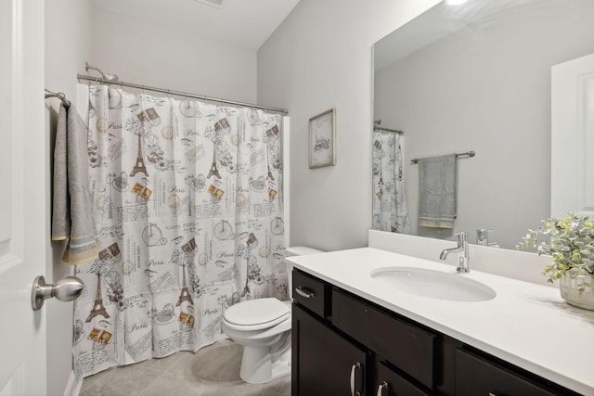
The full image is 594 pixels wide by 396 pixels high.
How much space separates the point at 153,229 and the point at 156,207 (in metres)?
0.15

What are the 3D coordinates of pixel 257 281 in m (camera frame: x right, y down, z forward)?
(-0.33, 0.69, 2.28)

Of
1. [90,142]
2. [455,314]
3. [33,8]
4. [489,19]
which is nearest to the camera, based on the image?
[33,8]

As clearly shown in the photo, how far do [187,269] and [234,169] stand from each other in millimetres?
832

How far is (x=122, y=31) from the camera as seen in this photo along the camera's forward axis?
236cm

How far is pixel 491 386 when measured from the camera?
0.58 m

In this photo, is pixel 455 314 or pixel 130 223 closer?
pixel 455 314

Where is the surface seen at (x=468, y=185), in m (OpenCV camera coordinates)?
(0.72, -0.05, 1.16)

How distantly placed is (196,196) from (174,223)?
251mm

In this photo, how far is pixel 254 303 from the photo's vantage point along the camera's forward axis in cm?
183

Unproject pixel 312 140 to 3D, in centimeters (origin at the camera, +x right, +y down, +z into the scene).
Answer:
(11, -43, 207)

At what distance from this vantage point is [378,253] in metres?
1.42

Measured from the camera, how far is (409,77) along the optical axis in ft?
4.64

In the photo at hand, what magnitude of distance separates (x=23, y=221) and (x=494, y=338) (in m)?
0.95

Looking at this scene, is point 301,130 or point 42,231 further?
point 301,130

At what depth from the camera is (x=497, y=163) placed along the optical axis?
1.06 meters

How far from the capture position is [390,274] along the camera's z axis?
1.18m

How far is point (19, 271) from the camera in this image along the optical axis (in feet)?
1.50

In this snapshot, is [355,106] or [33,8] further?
[355,106]

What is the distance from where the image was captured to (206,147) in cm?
208

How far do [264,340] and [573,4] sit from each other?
76.2 inches

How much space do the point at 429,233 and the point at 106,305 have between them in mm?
1989

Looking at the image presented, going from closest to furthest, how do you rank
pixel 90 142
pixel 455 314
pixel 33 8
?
pixel 33 8 < pixel 455 314 < pixel 90 142
